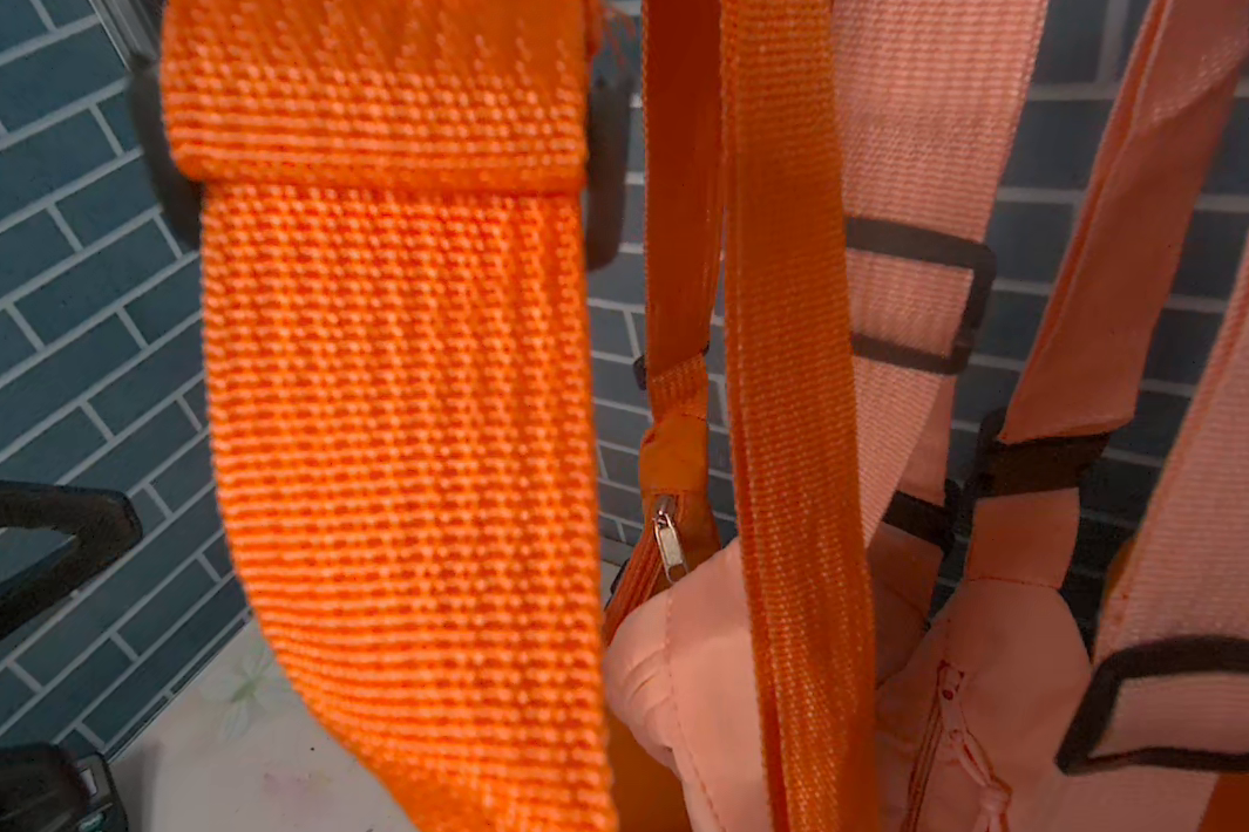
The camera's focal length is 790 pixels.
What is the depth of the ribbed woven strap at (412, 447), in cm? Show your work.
Real size ≈ 3.1 cm
Edge pixels: (216, 455), (591, 440)
Apparent size = sqrt((591 - 216)^2 + (455 - 440)^2) = 375 px
Distance from the camera = focal length * real size / apparent size = 790 * 3.1 / 375 = 6.5 cm
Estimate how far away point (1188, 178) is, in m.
0.191
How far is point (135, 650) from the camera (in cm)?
69.2
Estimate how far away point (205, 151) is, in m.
0.061
